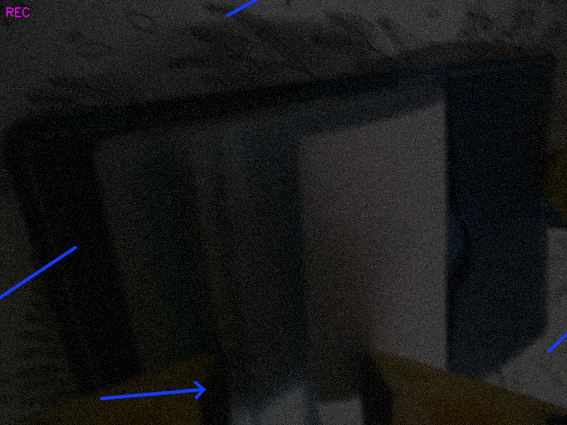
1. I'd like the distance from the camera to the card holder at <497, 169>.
About 13.0 centimetres.
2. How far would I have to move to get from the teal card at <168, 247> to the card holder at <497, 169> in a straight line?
About 10.1 centimetres.
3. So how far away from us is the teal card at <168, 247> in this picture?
About 8.2 centimetres.
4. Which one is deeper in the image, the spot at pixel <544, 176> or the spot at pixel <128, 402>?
The spot at pixel <544, 176>.
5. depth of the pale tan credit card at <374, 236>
About 8.8 centimetres.
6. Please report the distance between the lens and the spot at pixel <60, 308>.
About 8.4 centimetres.
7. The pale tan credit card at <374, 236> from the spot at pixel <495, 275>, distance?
About 7.3 centimetres.
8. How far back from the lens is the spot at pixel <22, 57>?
About 7.3 centimetres.
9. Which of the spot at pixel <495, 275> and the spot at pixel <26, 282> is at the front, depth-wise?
The spot at pixel <26, 282>.
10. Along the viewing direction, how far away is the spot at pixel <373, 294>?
About 9.2 centimetres.
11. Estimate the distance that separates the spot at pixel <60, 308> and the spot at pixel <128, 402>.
About 2.5 centimetres.
